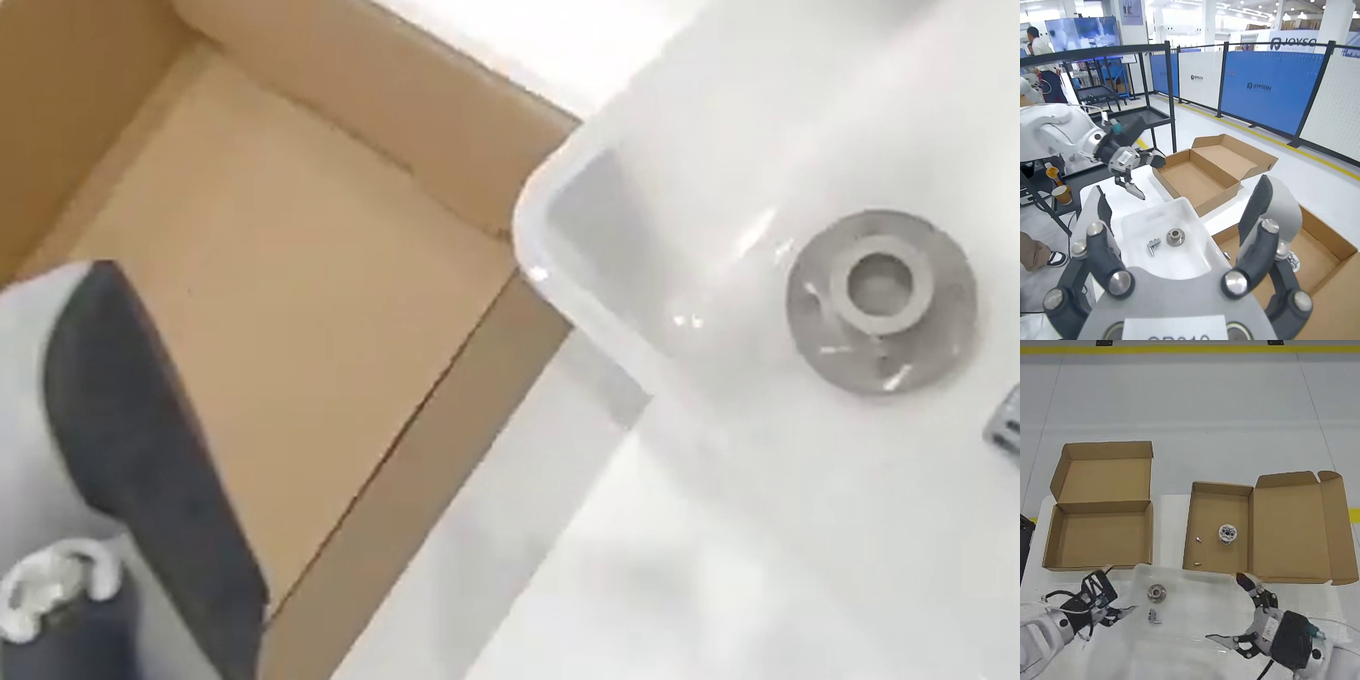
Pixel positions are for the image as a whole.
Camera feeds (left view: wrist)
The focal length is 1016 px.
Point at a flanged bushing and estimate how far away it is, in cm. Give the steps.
Pixel: (884, 297)
Edge pixels: (786, 304), (976, 304)
Size in the image = 976 − 786 = 190 px
Real size ≈ 5.5 cm
Distance from the camera = focal length × real size ÷ size in the image = 1016 × 5.5 ÷ 190 = 29.4 cm
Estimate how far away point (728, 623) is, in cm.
29.1
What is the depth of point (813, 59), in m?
0.320
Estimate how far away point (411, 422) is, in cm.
27.7
